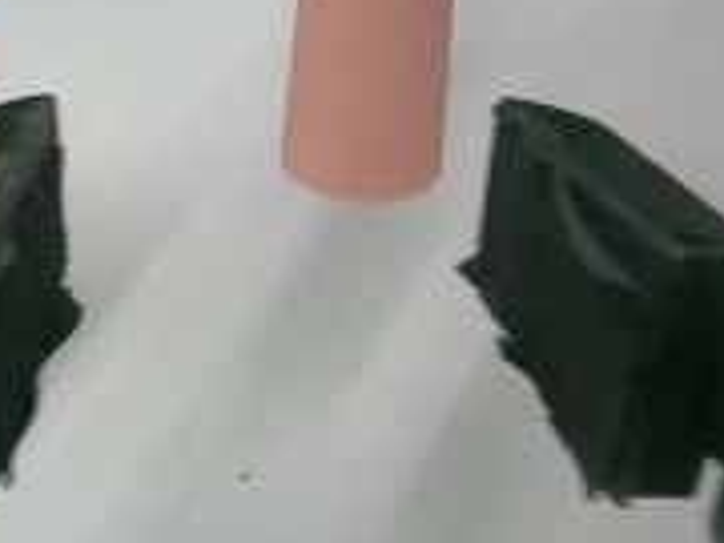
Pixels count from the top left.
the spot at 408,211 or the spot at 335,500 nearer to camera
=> The spot at 335,500
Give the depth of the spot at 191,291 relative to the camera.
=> 24.2 centimeters
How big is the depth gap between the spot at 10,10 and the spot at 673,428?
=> 31.1 centimeters
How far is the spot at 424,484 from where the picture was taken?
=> 19.2 centimeters
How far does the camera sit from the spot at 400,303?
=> 22.6 centimeters
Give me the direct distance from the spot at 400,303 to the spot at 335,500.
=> 5.5 centimeters
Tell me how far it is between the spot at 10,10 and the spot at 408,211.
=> 26.0 centimeters
